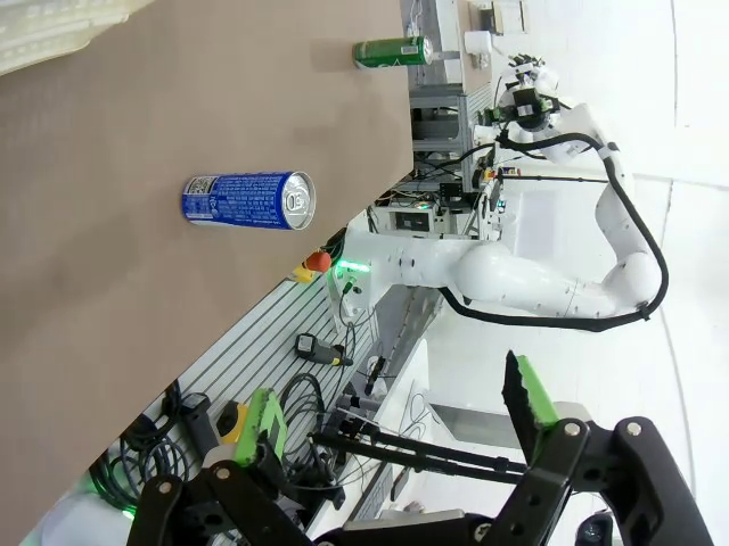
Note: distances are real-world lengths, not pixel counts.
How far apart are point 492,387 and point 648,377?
1479 millimetres

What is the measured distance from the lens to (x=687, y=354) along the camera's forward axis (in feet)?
10.009

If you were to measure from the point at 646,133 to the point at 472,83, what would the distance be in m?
2.497

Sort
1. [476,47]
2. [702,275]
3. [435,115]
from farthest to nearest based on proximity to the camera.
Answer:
[702,275] → [435,115] → [476,47]

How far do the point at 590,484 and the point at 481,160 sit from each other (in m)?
2.669

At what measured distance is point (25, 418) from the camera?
0.240 m

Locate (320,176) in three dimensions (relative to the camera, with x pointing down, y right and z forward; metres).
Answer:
(-0.159, -0.069, 0.622)

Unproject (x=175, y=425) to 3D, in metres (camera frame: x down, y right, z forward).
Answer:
(0.227, -0.293, 0.566)

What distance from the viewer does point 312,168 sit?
23.72 inches

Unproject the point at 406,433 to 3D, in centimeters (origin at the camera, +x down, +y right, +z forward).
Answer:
(49.5, 13.0, 125.6)

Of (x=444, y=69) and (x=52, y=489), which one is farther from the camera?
(x=444, y=69)

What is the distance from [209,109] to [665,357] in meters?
4.169

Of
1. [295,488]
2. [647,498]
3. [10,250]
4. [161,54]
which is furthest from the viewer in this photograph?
[295,488]

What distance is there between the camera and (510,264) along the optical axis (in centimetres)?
78.4

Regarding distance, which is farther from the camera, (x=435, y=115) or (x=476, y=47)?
(x=435, y=115)

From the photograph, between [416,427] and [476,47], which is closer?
[416,427]

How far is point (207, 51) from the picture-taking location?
0.378 m

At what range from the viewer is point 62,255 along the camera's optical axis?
0.892 feet

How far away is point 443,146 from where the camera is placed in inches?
98.25

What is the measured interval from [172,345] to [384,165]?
0.594 meters

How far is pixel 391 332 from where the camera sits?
3687 millimetres

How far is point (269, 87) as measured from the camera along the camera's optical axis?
48.2cm

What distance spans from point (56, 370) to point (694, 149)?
480.9 cm
